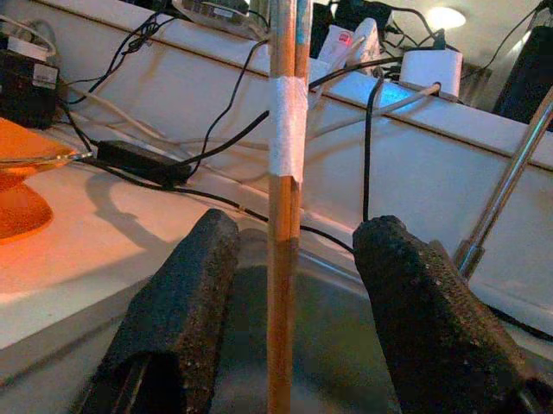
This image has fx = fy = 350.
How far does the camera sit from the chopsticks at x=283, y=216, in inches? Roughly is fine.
3 inches
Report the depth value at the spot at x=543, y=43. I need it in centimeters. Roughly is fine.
42 centimeters
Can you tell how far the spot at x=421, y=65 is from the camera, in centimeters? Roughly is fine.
38 centimeters
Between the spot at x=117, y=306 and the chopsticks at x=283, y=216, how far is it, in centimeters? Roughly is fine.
19 centimeters
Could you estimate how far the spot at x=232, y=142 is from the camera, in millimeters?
433 millimeters
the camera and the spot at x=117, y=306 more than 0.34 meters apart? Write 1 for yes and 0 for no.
0
